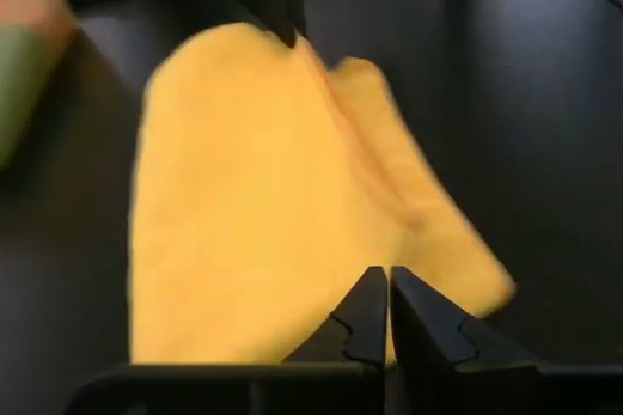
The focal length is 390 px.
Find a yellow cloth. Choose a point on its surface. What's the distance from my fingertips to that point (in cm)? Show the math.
Where the fingertips would meet: at (388, 286), depth ≈ 11.0 cm
Yellow cloth: at (289, 193), depth ≈ 18.8 cm
Forward = object depth - fingertip depth = 18.8 - 11.0 = 7.8 cm
Right of the fingertips ≈ -4.0 cm
Down from the fingertips ≈ -3.2 cm
Distance = √(forward² + right² + down²) = √(7.8² + (-4.0)² + (-3.2)²) = 9.3 cm
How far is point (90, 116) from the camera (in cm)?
30.6
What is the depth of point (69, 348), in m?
0.192
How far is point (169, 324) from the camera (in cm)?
16.7
